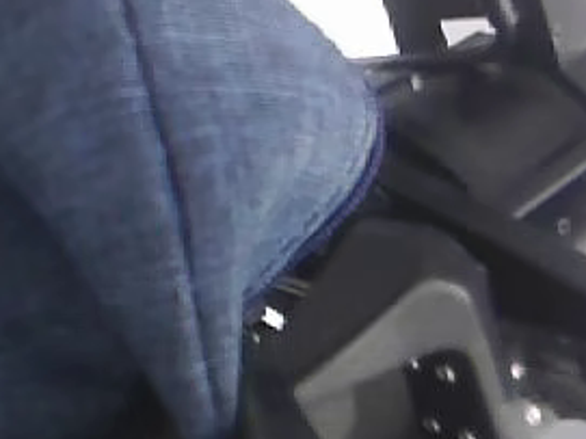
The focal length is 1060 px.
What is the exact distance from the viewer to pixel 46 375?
0.350 feet

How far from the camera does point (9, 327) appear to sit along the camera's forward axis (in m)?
0.106

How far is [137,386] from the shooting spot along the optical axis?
0.108 metres

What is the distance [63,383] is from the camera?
107mm
